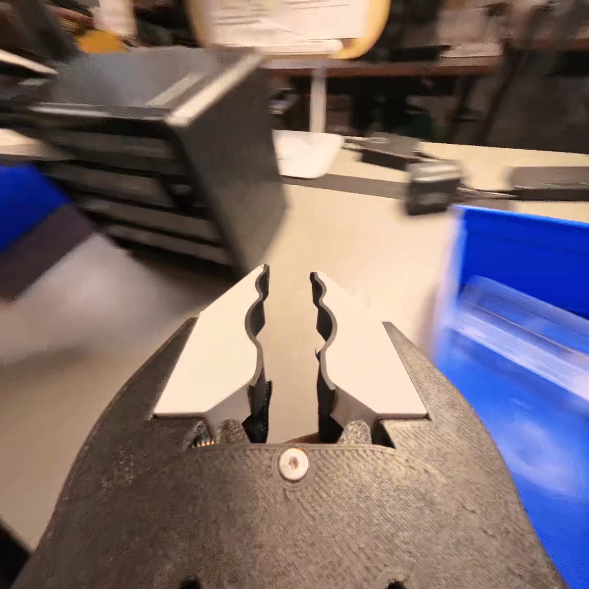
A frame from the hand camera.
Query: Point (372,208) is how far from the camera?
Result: 41.4 cm
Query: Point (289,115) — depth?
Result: 188.6 cm
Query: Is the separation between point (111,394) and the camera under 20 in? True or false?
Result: true
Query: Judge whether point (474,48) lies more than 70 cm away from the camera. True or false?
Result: true
